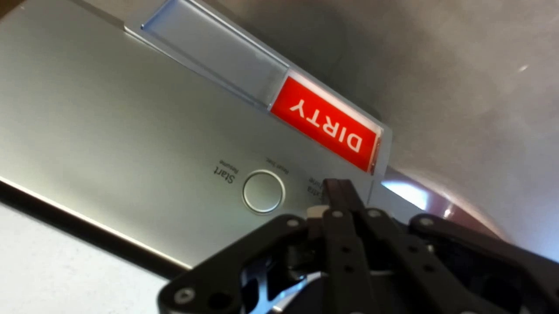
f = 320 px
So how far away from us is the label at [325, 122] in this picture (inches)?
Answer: 8 inches
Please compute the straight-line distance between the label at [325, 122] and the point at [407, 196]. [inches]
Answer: 3 inches
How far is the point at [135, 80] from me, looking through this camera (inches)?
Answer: 6 inches
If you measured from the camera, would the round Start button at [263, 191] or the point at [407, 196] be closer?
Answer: The round Start button at [263, 191]
